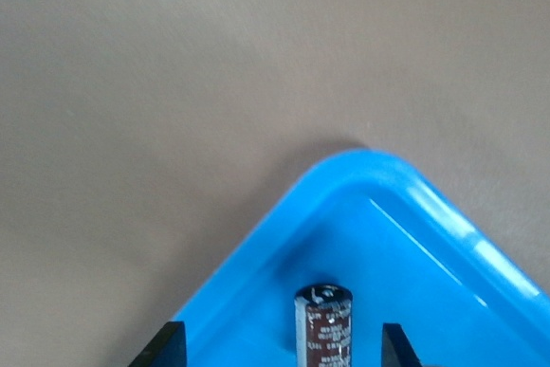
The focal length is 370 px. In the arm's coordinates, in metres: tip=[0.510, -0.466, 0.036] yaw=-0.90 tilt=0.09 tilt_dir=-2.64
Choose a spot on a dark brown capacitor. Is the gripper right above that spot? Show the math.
Dark brown capacitor: at (325, 336)
Spot straight below the gripper: (289, 304)
Offset right in the picture ≈ 0.019 m
Offset up in the picture ≈ -0.004 m
Picture right, in the arm's axes = (cos(yaw), sin(yaw)) = (cos(-0.90), sin(-0.90)) = (0.622, -0.783)
Picture up, in the arm's axes = (-sin(yaw), cos(yaw)) = (0.783, 0.622)
Move = offset right × picture right + offset up × picture up = 0.019 × (0.622, -0.783) + (-0.004) × (0.783, 0.622) = (0.009, -0.017) m
Goal = tip + move = (0.510, -0.466) + (0.009, -0.017) = (0.519, -0.483) m
Distance to move = √(0.009² + (-0.017)²) = 0.019 m
Lined up (within 0.02 m)? 0.019 < 0.02, so yes
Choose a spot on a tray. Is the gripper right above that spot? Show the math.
Tray: at (417, 203)
Spot straight below the gripper: (289, 304)
Offset right in the picture ≈ 0.061 m
Offset up in the picture ≈ 0.062 m
Picture right, in the arm's axes = (cos(yaw), sin(yaw)) = (cos(-0.90), sin(-0.90)) = (0.622, -0.783)
Picture up, in the arm's axes = (-sin(yaw), cos(yaw)) = (0.783, 0.622)
Move = offset right × picture right + offset up × picture up = 0.061 × (0.622, -0.783) + 0.062 × (0.783, 0.622) = (0.086, -0.009) m
Goal = tip + move = (0.510, -0.466) + (0.086, -0.009) = (0.596, -0.475) m
Distance to move = √(0.086² + (-0.009)²) = 0.086 m
Lined up (within 0.02 m)? 0.086 ≥ 0.02, so no
